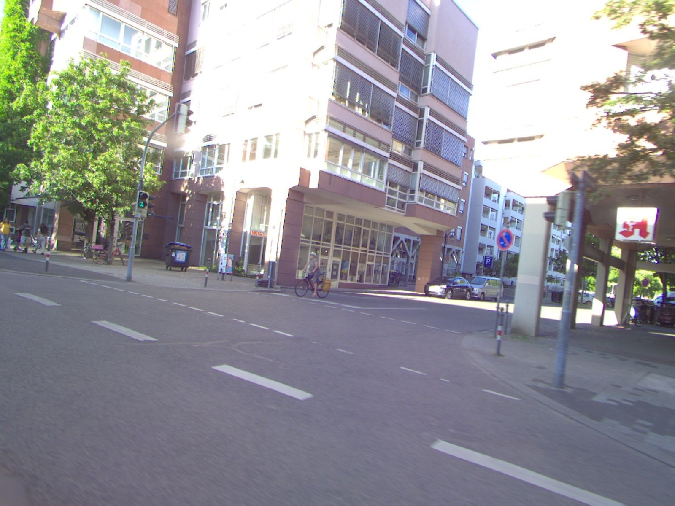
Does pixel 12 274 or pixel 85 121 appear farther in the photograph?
pixel 85 121

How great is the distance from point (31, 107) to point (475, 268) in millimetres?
51718

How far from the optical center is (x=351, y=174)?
22978 millimetres

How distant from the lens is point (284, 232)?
21.7m

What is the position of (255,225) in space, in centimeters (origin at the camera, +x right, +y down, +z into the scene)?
(-511, -163, 2634)

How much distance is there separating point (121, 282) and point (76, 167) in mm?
9702

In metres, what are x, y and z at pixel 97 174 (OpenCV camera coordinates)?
(-10.94, -3.44, 19.56)

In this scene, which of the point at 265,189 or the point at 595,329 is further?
the point at 265,189

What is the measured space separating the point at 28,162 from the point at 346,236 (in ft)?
64.5

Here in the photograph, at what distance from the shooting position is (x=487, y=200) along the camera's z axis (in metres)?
59.9

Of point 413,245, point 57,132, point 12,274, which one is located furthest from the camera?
point 413,245

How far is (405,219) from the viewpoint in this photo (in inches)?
1126

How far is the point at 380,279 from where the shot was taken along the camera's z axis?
34.5 m

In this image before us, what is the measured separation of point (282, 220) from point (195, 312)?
12621 millimetres

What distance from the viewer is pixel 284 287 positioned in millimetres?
21430

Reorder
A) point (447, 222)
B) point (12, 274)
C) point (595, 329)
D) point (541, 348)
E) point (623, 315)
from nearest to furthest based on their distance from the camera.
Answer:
point (541, 348) < point (12, 274) < point (595, 329) < point (623, 315) < point (447, 222)

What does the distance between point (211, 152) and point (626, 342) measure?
85.9ft

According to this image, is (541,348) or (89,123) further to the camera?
(89,123)

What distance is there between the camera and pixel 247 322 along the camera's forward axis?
9.00 metres

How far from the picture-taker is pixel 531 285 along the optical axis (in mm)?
12759

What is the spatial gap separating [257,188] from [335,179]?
4.98 meters

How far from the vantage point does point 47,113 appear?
23.9 m

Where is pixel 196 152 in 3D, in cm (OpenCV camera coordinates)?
(-972, -668, 2942)
